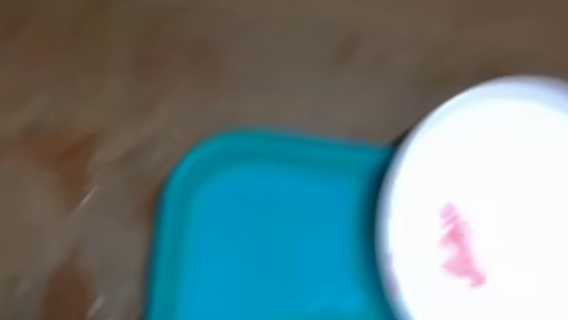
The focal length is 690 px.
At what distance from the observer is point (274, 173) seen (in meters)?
0.39

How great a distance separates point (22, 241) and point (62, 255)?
0.067ft

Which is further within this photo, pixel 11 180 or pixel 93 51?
pixel 93 51

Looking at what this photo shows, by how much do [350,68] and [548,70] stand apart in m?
0.14

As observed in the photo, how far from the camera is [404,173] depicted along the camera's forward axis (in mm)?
369

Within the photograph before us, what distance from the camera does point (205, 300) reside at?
1.167 feet

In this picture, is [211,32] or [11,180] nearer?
[11,180]

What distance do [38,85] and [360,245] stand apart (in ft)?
0.64

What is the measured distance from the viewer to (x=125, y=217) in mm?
367

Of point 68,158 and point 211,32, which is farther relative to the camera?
point 211,32

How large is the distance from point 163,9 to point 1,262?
168 mm

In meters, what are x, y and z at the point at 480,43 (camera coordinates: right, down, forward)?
(0.131, -0.076, 0.455)

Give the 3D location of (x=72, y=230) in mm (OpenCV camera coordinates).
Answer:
(-108, 37, 359)

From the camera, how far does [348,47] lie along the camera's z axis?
1.414 ft

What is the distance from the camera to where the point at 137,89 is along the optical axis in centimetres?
39.3

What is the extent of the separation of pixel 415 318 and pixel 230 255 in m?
0.10

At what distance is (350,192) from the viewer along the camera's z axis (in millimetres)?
394

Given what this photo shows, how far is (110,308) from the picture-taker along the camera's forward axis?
34.9 cm

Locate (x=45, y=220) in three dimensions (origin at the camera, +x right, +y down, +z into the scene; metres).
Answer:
(-0.121, 0.032, 0.358)

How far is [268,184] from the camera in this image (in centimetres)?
38.5

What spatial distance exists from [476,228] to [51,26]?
26.3 cm
